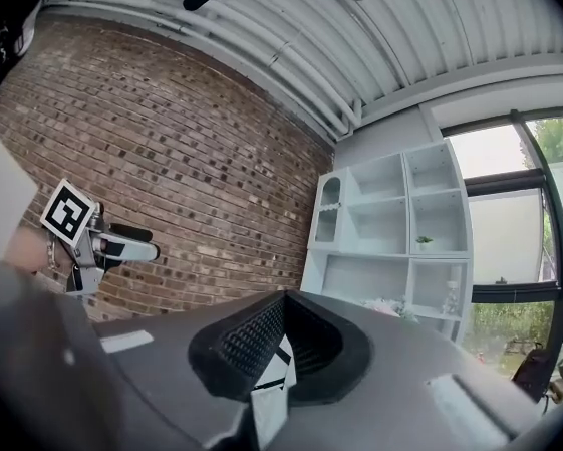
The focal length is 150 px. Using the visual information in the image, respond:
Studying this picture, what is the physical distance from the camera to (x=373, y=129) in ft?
4.22

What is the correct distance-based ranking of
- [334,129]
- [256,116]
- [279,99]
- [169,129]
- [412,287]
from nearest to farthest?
[412,287]
[169,129]
[256,116]
[279,99]
[334,129]

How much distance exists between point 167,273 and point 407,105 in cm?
232.1

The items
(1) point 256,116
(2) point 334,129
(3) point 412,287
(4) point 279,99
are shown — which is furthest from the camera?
(2) point 334,129

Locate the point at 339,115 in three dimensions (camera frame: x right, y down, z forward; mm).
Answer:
(629, -1202, 1342)

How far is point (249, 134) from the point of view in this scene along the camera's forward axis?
101.6cm

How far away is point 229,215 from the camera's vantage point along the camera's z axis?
3.062ft

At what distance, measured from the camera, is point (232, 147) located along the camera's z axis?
0.94 metres

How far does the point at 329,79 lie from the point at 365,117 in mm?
545

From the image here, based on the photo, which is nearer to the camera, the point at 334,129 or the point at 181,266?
the point at 181,266

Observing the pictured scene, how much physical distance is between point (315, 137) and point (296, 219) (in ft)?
3.19

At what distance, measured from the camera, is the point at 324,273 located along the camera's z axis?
4.091ft

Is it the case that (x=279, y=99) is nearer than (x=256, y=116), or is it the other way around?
(x=256, y=116)

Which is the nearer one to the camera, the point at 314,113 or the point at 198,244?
the point at 198,244

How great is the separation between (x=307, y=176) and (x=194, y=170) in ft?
3.15

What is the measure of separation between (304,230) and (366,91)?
1.62 meters

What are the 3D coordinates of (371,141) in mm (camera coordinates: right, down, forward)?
(937, -873, 1286)

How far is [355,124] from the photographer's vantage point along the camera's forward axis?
1191mm

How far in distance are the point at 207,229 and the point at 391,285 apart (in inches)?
49.22

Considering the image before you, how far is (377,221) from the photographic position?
99.2 centimetres

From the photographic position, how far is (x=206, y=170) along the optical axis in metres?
0.84

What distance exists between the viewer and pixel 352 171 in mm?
1040

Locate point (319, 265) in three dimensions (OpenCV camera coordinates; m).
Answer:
(0.313, 0.335, 1.209)
